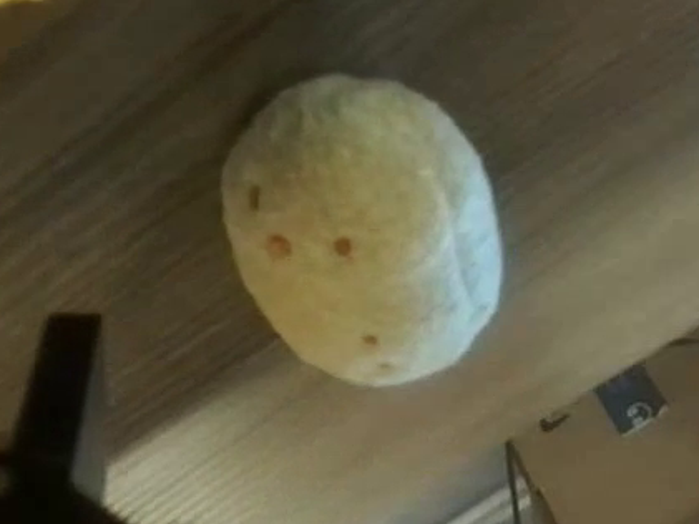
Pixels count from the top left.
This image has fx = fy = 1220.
Comparing how far pixel <63, 214> and pixel <115, 0> are from the camera, the nearer is pixel <115, 0>.
Pixel <530, 295> is at a depth of 24.5 centimeters.
A straight line from pixel <611, 118> to pixel <543, 468> would be 137.5 centimeters long.
Looking through the camera, pixel <611, 118> is about 21.3 centimeters away.
The distance from the camera to pixel <543, 468> comes out to 154.5 centimeters.
